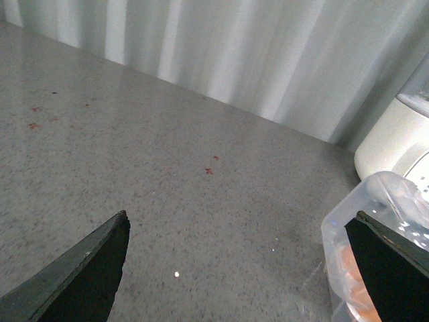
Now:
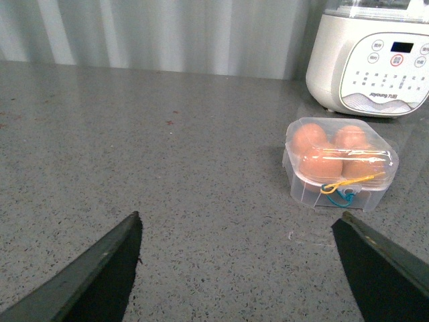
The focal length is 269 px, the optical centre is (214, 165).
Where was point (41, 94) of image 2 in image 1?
[83, 93]
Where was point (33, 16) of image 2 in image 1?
[98, 8]
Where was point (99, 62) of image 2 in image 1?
[148, 69]
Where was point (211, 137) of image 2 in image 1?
[249, 204]
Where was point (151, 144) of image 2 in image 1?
[186, 197]
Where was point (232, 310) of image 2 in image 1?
out of view
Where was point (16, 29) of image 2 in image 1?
[78, 15]
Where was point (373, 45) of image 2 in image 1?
out of view
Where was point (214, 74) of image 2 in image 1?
[260, 116]
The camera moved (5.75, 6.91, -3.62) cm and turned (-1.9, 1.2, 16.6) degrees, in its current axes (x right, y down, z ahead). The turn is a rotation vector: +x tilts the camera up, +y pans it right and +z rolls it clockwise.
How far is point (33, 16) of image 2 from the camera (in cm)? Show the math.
Same point in image 1: (98, 8)
Lens distortion: small
Without the rotation = (98, 8) rotated by (1.9, -1.2, -16.6) degrees = (46, 36)
Parallax in y = 36 - 16 = 20 px
Pixels from centre = 36 - 165 = -129 px
Depth = (focal length * move down - pixels from centre * move ahead) / parallax = (269 * 6.91 - (-129) * (-3.62)) / 20 = (1858.79 - 466.98) / 20 = 1391.81 / 20 = 69.6 cm
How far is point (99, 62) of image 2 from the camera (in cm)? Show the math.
Same point in image 1: (148, 69)
Lens distortion: small
Without the rotation = (148, 69) rotated by (1.9, -1.2, -16.6) degrees = (115, 83)
Parallax in y = 83 - 62 = 21 px
Pixels from centre = 83 - 165 = -82 px
Depth = (focal length * move down - pixels from centre * move ahead) / parallax = (269 * 6.91 - (-82) * (-3.62)) / 21 = (1858.79 - 296.84) / 21 = 1561.95 / 21 = 74.4 cm
